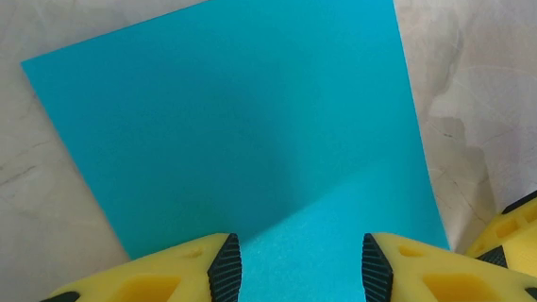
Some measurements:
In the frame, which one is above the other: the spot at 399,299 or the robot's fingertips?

The robot's fingertips

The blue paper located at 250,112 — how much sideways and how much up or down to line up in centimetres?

Left 1.2 cm and up 3.2 cm

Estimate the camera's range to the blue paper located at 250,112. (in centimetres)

9.2 cm

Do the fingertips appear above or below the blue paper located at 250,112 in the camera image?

Below

